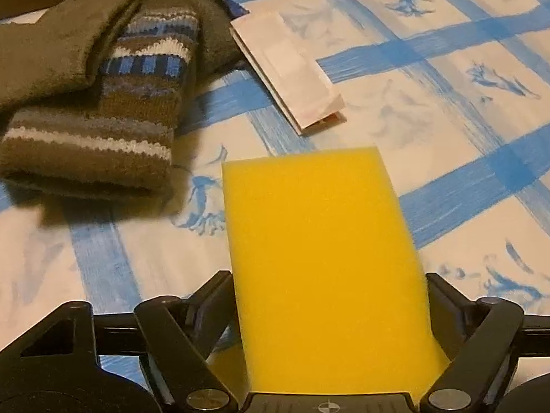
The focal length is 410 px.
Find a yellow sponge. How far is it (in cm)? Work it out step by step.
Location: (323, 273)
Edge pixels: (235, 293), (421, 266)
Span in the image = sqrt((421 - 235)^2 + (293 - 266)^2) = 188 px
Physical span ≈ 5.8 cm
Distance = focal length * physical span / span in the image = 410 * 5.8 / 188 = 12.6 cm
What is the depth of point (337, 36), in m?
0.287
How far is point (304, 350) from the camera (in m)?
0.109
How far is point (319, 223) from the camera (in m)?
0.135
